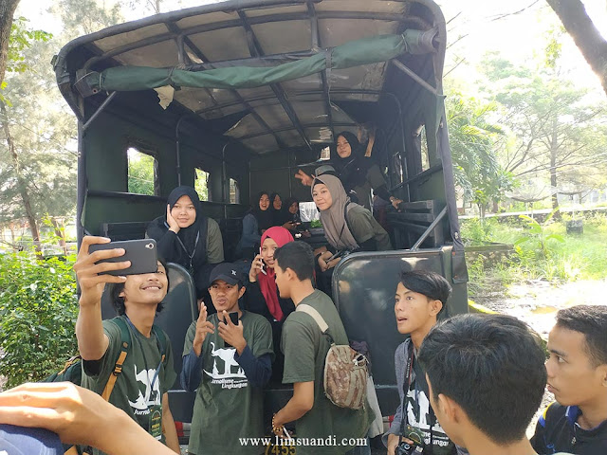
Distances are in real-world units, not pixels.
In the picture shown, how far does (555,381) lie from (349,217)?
2614 mm

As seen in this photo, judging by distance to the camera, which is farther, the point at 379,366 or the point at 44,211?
the point at 44,211

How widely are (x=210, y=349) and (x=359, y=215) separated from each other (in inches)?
80.1

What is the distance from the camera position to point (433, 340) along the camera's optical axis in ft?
4.78

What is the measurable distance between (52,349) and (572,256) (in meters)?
13.9

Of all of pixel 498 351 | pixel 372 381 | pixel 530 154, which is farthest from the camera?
pixel 530 154

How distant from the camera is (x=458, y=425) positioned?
1309mm

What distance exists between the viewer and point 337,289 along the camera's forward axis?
10.5 feet

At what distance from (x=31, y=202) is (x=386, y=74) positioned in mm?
20364

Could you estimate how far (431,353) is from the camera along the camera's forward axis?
143cm

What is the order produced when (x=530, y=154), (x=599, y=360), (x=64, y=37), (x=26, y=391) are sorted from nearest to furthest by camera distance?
(x=26, y=391) < (x=599, y=360) < (x=64, y=37) < (x=530, y=154)

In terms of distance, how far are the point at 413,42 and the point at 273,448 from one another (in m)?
3.40

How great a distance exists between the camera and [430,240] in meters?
3.97

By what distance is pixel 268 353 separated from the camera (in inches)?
110

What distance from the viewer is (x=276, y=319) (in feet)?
12.7

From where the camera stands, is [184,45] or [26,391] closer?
[26,391]

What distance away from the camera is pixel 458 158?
45.4 feet

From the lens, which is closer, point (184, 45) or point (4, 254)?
point (184, 45)

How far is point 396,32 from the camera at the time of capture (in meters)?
4.00

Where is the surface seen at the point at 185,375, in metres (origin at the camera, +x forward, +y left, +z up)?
(2.65, 0.79, -0.99)

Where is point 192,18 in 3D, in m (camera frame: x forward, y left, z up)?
(3.71, 1.04, 1.96)

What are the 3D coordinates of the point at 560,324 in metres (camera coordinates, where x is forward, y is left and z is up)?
(1.79, -1.16, -0.44)

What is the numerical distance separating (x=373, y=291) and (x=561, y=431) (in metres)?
1.58
